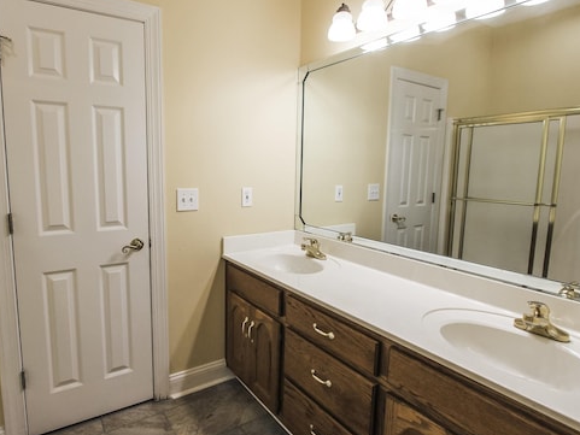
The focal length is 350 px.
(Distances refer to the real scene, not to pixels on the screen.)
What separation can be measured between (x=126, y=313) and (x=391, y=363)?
131 cm

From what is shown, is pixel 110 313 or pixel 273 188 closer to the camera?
pixel 110 313

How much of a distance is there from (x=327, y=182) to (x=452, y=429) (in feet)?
4.65

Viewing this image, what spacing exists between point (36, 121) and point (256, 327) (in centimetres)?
138

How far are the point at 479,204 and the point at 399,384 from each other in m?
0.79

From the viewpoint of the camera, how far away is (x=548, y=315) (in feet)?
3.89

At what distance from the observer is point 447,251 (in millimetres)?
1567

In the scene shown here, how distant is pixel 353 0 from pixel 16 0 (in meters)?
1.53

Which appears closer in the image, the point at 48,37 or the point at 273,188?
the point at 48,37

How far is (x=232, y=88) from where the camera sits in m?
1.92

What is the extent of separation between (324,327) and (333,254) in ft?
2.36

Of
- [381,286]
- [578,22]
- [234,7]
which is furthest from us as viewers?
[234,7]

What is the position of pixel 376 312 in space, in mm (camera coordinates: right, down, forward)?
(293, 328, 1258)

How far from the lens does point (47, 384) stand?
1.57 metres

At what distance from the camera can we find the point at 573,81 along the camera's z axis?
1.21 meters

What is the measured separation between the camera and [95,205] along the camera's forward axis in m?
1.58

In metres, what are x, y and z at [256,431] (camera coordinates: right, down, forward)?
(-0.17, 1.06, 1.75)

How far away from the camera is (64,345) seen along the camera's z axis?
1588 millimetres

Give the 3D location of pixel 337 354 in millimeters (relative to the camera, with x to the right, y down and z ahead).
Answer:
(165, 500, 1316)

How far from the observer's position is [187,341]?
1983 mm

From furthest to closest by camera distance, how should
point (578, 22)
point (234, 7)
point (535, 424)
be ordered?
1. point (234, 7)
2. point (578, 22)
3. point (535, 424)

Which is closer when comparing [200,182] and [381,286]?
[381,286]

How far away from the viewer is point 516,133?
53.0 inches
